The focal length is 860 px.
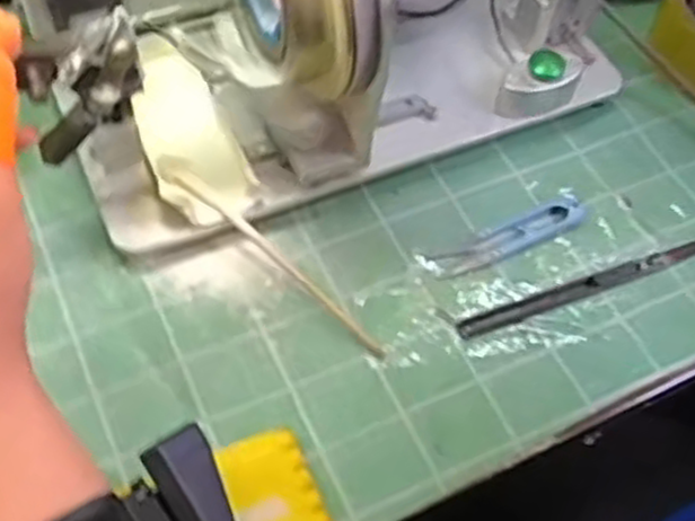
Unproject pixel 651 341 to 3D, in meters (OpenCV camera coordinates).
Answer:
(0.176, 0.047, 0.496)

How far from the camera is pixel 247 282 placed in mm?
500

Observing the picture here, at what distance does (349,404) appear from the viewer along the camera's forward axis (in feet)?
1.501

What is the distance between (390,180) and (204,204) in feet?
0.395

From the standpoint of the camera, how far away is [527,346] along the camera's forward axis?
19.16 inches

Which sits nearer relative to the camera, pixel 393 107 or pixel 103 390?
pixel 103 390

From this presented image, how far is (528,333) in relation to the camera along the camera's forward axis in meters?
0.491

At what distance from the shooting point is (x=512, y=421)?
0.462m

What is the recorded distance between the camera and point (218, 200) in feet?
1.634

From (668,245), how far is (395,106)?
190mm

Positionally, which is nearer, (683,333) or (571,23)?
(683,333)

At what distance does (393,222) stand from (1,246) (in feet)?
0.793

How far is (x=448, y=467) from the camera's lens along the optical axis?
1.460 feet

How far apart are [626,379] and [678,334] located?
4.8 cm

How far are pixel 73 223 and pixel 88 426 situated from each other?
133mm

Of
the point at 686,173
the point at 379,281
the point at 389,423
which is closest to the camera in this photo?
the point at 389,423

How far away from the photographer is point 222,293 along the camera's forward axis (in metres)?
0.494

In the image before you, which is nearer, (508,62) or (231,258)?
(231,258)

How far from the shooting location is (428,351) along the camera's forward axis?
18.73 inches

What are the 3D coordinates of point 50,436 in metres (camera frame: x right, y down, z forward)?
(-0.123, 0.073, 0.357)

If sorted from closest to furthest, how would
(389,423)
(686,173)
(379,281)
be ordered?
(389,423)
(379,281)
(686,173)

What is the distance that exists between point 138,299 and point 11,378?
0.137 metres

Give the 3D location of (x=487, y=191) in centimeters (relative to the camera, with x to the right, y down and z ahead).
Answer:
(8.9, -4.4, 54.3)
